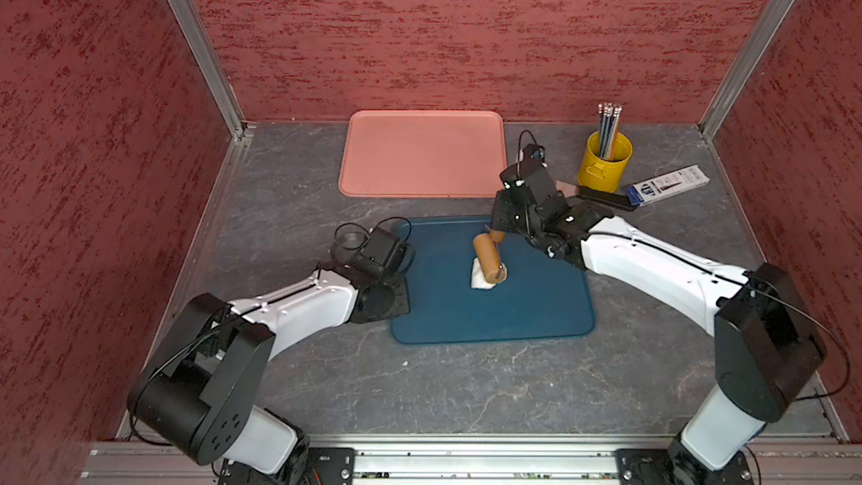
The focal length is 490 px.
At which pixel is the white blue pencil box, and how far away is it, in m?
(647, 190), 1.095 m
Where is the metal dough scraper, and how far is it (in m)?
(590, 194), 1.078 m
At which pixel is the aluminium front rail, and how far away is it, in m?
(807, 477), 0.771 m
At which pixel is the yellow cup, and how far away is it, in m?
(596, 172), 1.042 m
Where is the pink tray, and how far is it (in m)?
(395, 153), 1.176 m
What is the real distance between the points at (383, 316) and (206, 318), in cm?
39.0
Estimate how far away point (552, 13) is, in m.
1.024
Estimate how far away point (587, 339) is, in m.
0.895
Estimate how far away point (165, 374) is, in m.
0.455
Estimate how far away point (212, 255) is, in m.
1.018
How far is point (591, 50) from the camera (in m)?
1.105
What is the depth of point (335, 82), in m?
1.181
